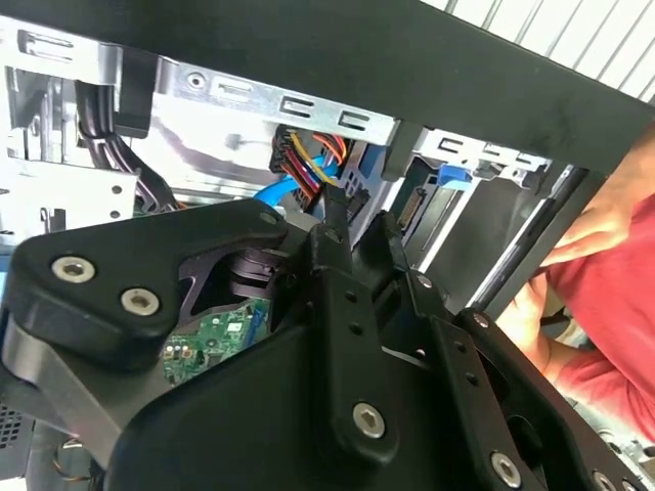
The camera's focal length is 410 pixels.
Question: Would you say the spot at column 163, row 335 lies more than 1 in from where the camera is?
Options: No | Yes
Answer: Yes

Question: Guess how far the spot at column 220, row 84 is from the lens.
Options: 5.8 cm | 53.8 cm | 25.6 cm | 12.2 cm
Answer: 12.2 cm

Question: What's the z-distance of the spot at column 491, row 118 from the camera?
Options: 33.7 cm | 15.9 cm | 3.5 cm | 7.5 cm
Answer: 15.9 cm

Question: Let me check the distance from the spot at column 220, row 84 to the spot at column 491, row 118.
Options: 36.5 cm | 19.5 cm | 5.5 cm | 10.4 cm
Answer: 10.4 cm

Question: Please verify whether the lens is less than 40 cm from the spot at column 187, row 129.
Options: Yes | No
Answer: Yes

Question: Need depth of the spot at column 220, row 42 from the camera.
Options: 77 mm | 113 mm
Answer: 113 mm

